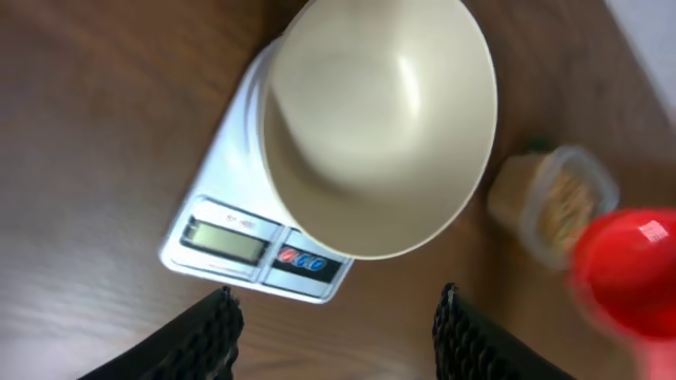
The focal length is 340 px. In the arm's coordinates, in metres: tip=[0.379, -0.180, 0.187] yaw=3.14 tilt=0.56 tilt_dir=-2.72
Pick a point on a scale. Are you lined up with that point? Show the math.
Scale: pixel (238, 244)
Going straight down, the gripper lands at: (217, 187)
Error right in the picture ≈ 0.013 m
Error up in the picture ≈ -0.048 m
Picture right, in the arm's axes = (cos(yaw), sin(yaw)) = (cos(3.14), sin(3.14)) = (-1.000, 0.002)
Picture up, in the arm's axes = (-sin(yaw), cos(yaw)) = (-0.002, -1.000)
Move = error right · picture right + error up · picture up = 0.013 · (-1.000, 0.002) + (-0.048) · (-0.002, -1.000) = (-0.013, 0.048) m
New position = tip + move = (0.379, -0.180) + (-0.013, 0.048) = (0.366, -0.132) m
Distance to move = √((-0.013)² + 0.048²) = 0.050 m
Lined up (within 0.02 m)? 0.050 ≥ 0.02, so no
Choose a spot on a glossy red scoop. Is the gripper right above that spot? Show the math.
Glossy red scoop: pixel (625, 249)
Going straight down, the gripper lands at: (217, 187)
Error right in the picture ≈ 0.175 m
Error up in the picture ≈ -0.017 m
Picture right, in the arm's axes = (cos(yaw), sin(yaw)) = (cos(3.14), sin(3.14)) = (-1.000, 0.002)
Picture up, in the arm's axes = (-sin(yaw), cos(yaw)) = (-0.002, -1.000)
Move = error right · picture right + error up · picture up = 0.175 · (-1.000, 0.002) + (-0.017) · (-0.002, -1.000) = (-0.175, 0.017) m
New position = tip + move = (0.379, -0.180) + (-0.175, 0.017) = (0.204, -0.163) m
Distance to move = √((-0.175)² + 0.017²) = 0.176 m
Lined up (within 0.02 m)? 0.176 ≥ 0.02, so no
